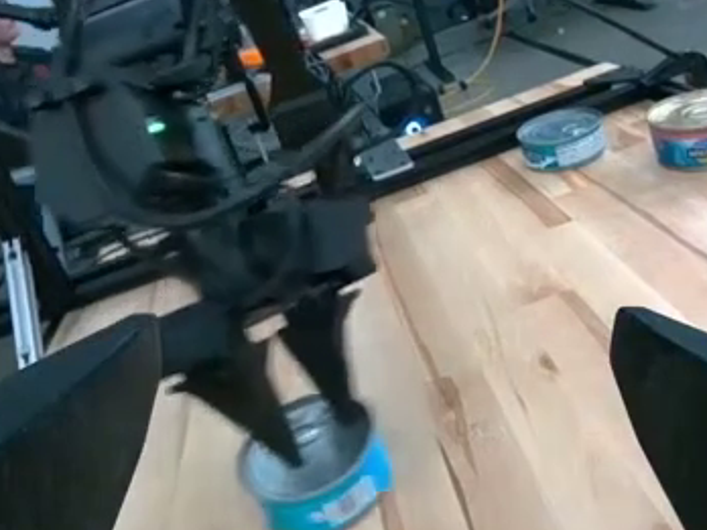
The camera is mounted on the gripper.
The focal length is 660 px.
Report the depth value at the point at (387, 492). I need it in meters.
Estimated at 0.385 m.
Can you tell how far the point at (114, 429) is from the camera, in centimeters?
It's about 8.9 cm away.
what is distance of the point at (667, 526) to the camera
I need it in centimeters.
Maybe 31.3 cm.
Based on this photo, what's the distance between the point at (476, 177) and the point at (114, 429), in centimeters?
My estimate is 67.0 cm.
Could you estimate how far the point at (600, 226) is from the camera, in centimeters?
Its depth is about 55.4 cm.
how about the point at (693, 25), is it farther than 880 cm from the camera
nope
